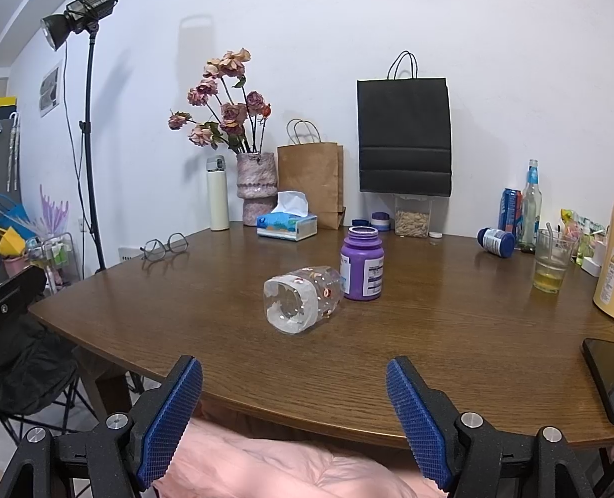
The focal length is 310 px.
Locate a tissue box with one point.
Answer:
(288, 226)

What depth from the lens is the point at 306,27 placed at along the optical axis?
0.86 m

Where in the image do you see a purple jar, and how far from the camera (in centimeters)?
[362,263], 42.6 centimeters

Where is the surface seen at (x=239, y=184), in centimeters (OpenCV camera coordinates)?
(-21.8, -21.2, 97.3)

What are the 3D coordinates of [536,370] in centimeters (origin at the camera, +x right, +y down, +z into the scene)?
(26.1, 12.8, 25.3)

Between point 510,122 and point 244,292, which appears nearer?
point 244,292

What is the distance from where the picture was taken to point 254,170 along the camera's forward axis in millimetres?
941

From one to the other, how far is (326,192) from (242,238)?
293 mm

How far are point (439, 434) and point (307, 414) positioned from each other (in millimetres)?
191

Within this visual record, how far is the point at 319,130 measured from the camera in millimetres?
956

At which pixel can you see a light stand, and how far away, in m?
[87, 133], 0.856 m

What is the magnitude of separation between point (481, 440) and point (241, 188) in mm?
977

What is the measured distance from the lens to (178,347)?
324 mm

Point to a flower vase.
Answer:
(257, 187)

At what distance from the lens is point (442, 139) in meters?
0.71

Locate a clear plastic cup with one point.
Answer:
(302, 300)

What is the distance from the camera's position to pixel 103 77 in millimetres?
1190

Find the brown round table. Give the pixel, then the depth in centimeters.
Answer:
[449, 337], 33.9 centimeters

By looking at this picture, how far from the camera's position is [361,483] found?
198mm

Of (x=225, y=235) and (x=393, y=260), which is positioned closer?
(x=393, y=260)

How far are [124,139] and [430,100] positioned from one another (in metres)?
1.34

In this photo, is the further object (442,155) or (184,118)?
(184,118)

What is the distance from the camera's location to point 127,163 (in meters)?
1.27
